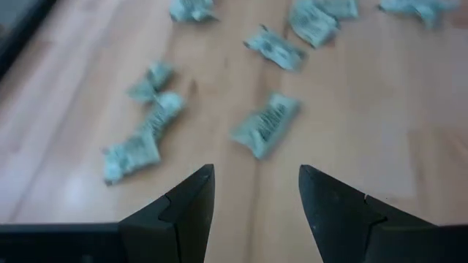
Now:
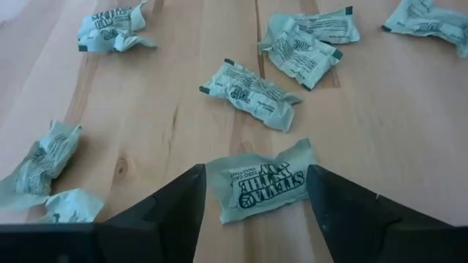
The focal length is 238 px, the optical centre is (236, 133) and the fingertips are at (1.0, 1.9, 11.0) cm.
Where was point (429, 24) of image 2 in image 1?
[410, 5]
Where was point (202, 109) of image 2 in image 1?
[243, 57]
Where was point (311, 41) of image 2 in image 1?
[321, 15]
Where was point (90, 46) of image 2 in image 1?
[178, 16]
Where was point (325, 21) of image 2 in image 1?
[334, 1]
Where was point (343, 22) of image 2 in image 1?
[347, 1]
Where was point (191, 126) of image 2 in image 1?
[236, 66]
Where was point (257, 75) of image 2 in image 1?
[281, 36]
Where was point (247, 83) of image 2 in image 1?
[273, 41]
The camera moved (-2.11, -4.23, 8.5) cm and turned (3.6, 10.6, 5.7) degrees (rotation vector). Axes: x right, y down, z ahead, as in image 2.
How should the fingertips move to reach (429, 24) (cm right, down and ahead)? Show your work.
Same point in image 1: (410, 5)
Lens distortion: small
Without the rotation = (410, 5) rotated by (-3.6, -10.6, -5.7) degrees = (335, 23)
Disparity in x = 335 - 429 = -94 px
Pixels from centre = 335 - 236 = 99 px
Depth = (focal length * move right - pixels from centre * move ahead) / disparity = (238 * (-2.11) - 99 * 8.5) / (-94) = (-502.18 - 841.5) / (-94) = -1343.68 / (-94) = 14.3 cm
Right of the camera: about 11.8 cm
Down from the camera: about -6.7 cm
Offset = (right, down, depth) - fingertips = (11.8, -6.7, 14.3) - (1.0, 1.9, 11.0) = (10.8, -8.6, 3.3) cm
If I closed now, would that point be between the fingertips? no
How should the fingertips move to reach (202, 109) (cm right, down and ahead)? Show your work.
Same point in image 1: (243, 57)
Lens distortion: small
Without the rotation = (243, 57) rotated by (-3.6, -10.6, -5.7) degrees = (192, 74)
Disparity in y = 74 - 109 = -35 px
Pixels from centre = 74 - 133 = -59 px
Depth = (focal length * move down - pixels from centre * move ahead) / disparity = (238 * (-4.23) - (-59) * 8.5) / (-35) = (-1006.74 - (-501.5)) / (-35) = -505.24 / (-35) = 14.4 cm
Right of the camera = (x - centre x) * depth / focal length = (202 - 236) * 14.4 / 238 = -2.1 cm
Down from the camera = (y - centre y) * depth / focal length = (109 - 133) * 14.4 / 238 = -1.5 cm
Offset = (right, down, depth) - fingertips = (-2.1, -1.5, 14.4) - (1.0, 1.9, 11.0) = (-3.1, -3.4, 3.4) cm
If I closed now, would that point be between the fingertips? no
